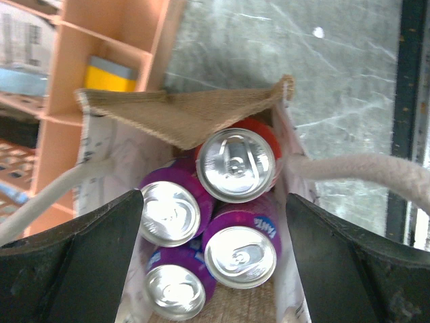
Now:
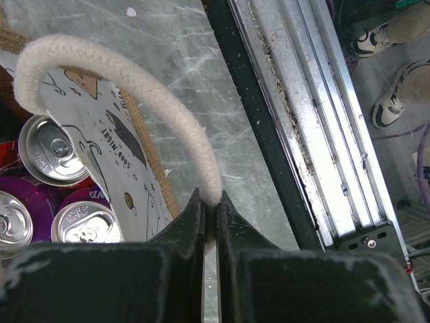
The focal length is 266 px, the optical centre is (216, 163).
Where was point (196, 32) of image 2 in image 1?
[377, 75]
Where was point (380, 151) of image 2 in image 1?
out of view
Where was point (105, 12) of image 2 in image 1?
[291, 24]
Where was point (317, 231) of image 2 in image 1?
hidden
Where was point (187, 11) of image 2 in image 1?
[378, 51]
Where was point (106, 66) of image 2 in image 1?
moved
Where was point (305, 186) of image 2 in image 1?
hidden
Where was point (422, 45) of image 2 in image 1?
out of view
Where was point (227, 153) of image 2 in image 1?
[352, 201]
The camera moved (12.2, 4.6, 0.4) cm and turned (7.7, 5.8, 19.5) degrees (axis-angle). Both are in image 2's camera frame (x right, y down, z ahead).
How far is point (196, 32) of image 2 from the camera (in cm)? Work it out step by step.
In image 1: (377, 75)
Lens distortion: small
Corrected for the turn = (377, 75) rotated by (-7.7, -5.8, -19.5) degrees = (308, 76)
Parallax in x = 308 - 196 = 112 px
Pixels from centre = 308 - 216 = 92 px
Depth = (focal length * move right - pixels from centre * move ahead) / parallax = (266 * 12.2 - 92 * 0.4) / 112 = (3245.2 - 36.8) / 112 = 3208.4 / 112 = 28.6 cm
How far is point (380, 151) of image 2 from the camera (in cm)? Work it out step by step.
In image 1: out of view, so can't triangulate
Estimated depth ≈ 108.4 cm
